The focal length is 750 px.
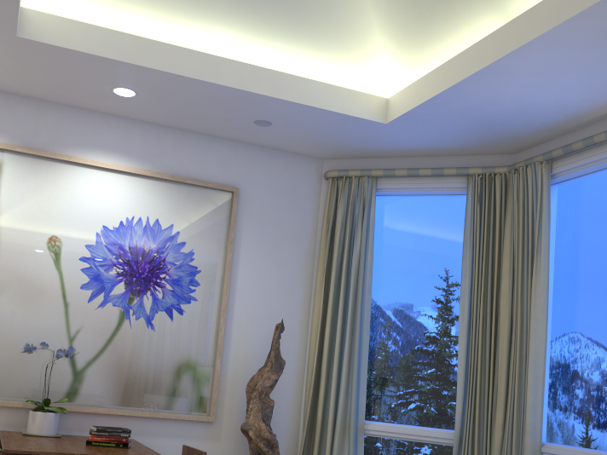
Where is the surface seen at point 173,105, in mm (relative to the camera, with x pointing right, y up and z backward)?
(-738, 691, -4313)

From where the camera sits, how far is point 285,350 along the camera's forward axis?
4.75 meters

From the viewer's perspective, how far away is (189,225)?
4.63 metres

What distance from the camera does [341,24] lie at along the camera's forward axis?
161 inches

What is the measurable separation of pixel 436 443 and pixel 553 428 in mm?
705

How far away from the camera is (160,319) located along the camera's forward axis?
446cm

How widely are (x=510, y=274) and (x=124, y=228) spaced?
2.27m

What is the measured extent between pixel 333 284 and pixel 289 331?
417 millimetres

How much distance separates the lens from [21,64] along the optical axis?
392 centimetres

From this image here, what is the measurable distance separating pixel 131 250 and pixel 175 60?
1.20 m

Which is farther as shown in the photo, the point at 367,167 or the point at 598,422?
the point at 367,167

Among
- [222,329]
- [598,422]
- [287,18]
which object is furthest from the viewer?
[222,329]

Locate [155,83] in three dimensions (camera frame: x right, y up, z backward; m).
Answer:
(-0.78, 0.76, -4.01)

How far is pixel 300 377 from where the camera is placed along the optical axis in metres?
4.77

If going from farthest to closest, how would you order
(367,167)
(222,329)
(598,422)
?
(367,167), (222,329), (598,422)

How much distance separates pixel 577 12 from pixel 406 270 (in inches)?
84.4

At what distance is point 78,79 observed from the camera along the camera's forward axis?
4.06 metres

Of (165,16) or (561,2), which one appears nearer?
(561,2)

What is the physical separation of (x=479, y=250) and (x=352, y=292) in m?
0.81

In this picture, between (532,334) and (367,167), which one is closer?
(532,334)

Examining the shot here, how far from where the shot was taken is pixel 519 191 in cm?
442

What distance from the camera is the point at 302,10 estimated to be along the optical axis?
3.99 meters

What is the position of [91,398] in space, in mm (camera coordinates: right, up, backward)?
(-1215, -979, -4233)
